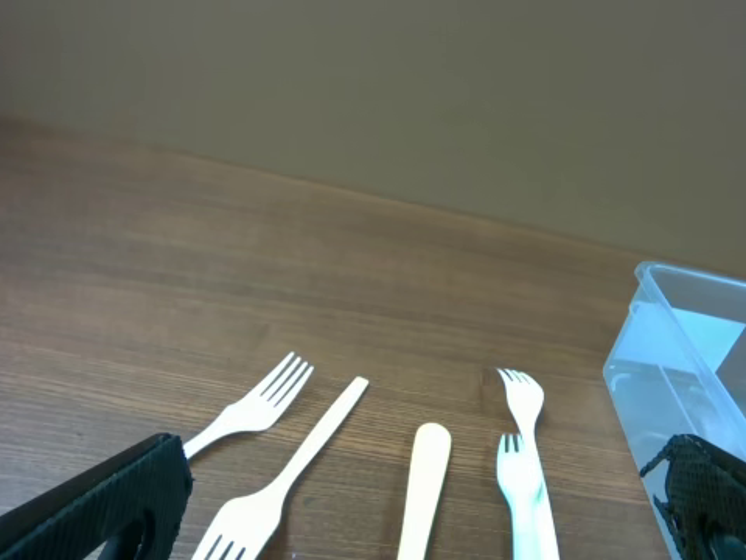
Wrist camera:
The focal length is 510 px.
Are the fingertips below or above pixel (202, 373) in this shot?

In the shot, the fingertips are below pixel (202, 373).

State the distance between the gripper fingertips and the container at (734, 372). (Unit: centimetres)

Straight-line range from the fingertips to the container at (734, 372): 40.9 cm.

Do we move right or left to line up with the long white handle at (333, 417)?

The long white handle at (333, 417) lies to the gripper's left.

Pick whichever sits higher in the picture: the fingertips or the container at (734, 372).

In the picture, the container at (734, 372) appears higher than the fingertips.

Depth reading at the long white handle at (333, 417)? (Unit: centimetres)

In this image, the depth of the long white handle at (333, 417) is roughly 31.3 cm.

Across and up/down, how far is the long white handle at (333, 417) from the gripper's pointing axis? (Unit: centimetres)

To line the gripper up with the long white handle at (333, 417) in its own frame, it should move 6.0 cm to the left and 14.1 cm down.

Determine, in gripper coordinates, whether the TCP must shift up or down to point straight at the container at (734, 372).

In the gripper's own frame, pointing straight at the container at (734, 372) requires the gripper to move down.

